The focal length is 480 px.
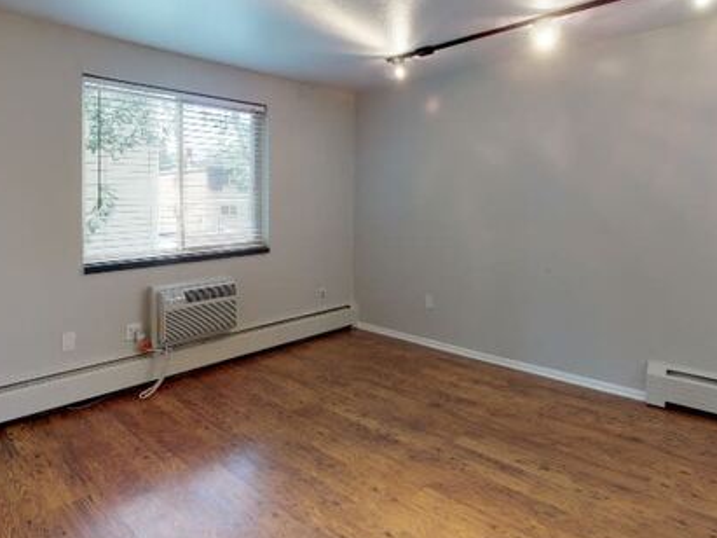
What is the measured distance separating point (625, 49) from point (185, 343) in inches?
146

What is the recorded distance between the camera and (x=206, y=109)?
3.67m

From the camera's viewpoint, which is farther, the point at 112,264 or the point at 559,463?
the point at 112,264

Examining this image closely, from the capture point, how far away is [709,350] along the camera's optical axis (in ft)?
10.5

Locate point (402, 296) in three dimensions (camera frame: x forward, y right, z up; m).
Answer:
(4.69, 0.40, -0.25)

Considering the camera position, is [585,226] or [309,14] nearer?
[309,14]

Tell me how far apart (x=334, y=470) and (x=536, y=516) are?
0.92 m

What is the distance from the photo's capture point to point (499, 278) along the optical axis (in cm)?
401

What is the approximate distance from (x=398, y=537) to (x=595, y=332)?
2.31 meters

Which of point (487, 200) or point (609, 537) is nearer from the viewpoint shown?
point (609, 537)

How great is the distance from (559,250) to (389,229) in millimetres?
1598

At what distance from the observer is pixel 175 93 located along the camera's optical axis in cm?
338

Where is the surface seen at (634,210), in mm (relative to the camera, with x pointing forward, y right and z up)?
(3355, 1832, 403)

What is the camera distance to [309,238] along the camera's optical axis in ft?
15.1

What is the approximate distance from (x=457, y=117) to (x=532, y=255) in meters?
1.32

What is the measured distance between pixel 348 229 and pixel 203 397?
2.37 m

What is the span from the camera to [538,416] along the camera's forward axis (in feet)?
10.2

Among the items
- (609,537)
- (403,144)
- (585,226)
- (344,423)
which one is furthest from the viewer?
(403,144)

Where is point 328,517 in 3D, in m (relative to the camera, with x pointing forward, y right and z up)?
(2.06, -0.14, -1.04)

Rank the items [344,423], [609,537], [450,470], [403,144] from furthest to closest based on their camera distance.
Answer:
1. [403,144]
2. [344,423]
3. [450,470]
4. [609,537]

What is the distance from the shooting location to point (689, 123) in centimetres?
310

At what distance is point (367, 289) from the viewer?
4.98 metres

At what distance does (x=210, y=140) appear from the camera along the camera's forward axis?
3.73 metres
